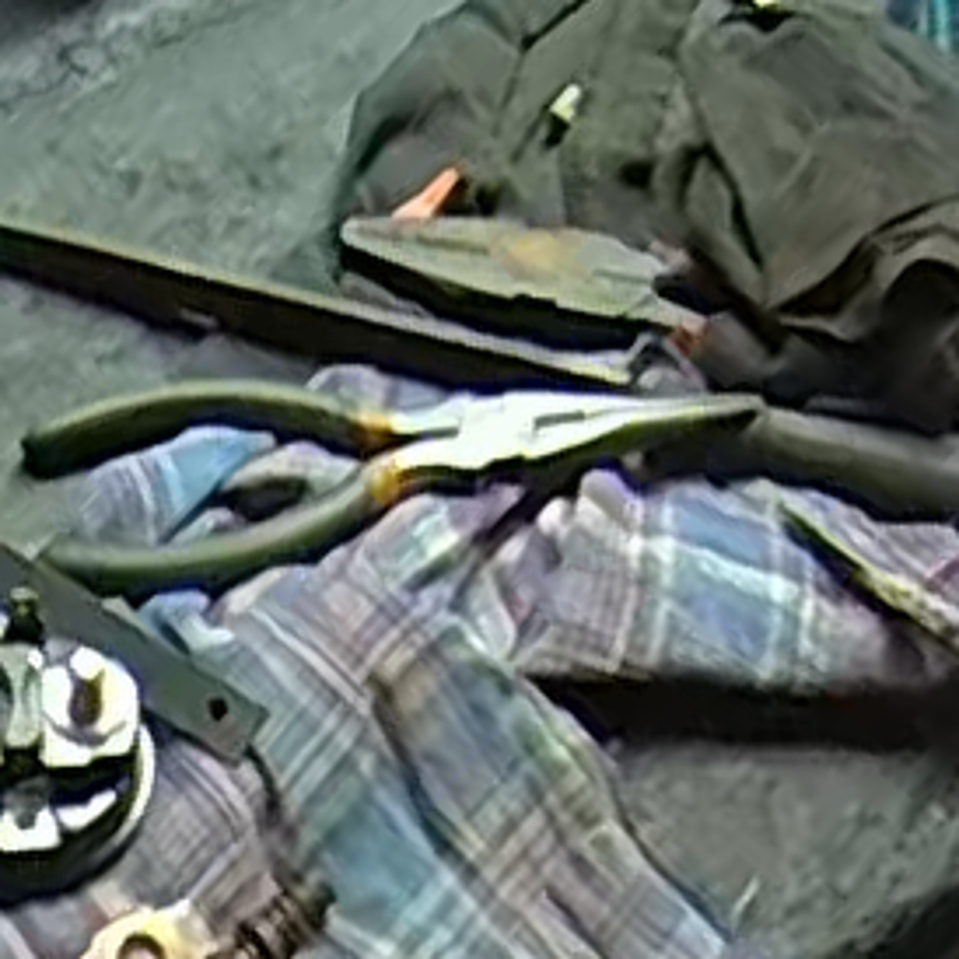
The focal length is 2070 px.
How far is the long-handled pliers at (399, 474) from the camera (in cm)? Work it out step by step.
Edge pixels: (100, 593), (744, 395)
Real size parallel to the image plane ≈ 14.2 cm
Apparent size = sqrt((744 - 100)^2 + (593 - 395)^2) = 674 px
Distance from the camera = focal length * real size / apparent size = 2070 * 14.2 / 674 = 43.6 cm
